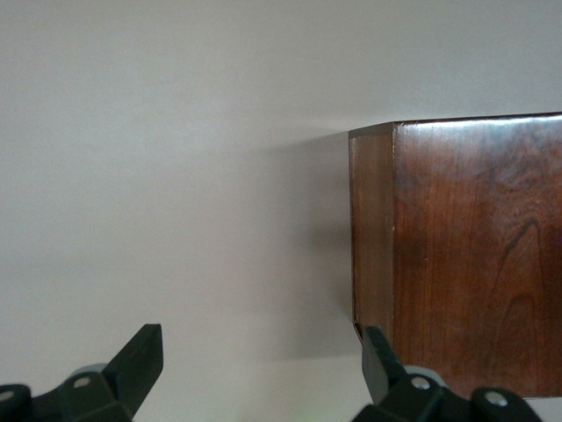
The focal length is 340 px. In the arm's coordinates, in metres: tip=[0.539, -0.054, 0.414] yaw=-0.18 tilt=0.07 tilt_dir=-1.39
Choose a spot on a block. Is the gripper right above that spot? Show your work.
Block: pixel (457, 197)
Spot straight below the gripper: (271, 213)
Gap right in the image ≈ 0.205 m
Gap up in the image ≈ 0.044 m
Image right, in the arm's axes = (cos(yaw), sin(yaw)) = (cos(-0.18), sin(-0.18)) = (0.984, -0.179)
Image up, in the arm's axes = (-sin(yaw), cos(yaw)) = (0.179, 0.984)
Move = gap right * image right + gap up * image up = 0.205 * (0.984, -0.179) + 0.044 * (0.179, 0.984) = (0.210, 0.007) m
New position = tip + move = (0.539, -0.054) + (0.210, 0.007) = (0.749, -0.047) m
Length of the move = sqrt(0.210^2 + 0.007^2) = 0.210 m
Lined up (within 0.02 m)? 0.210 >= 0.02, so no
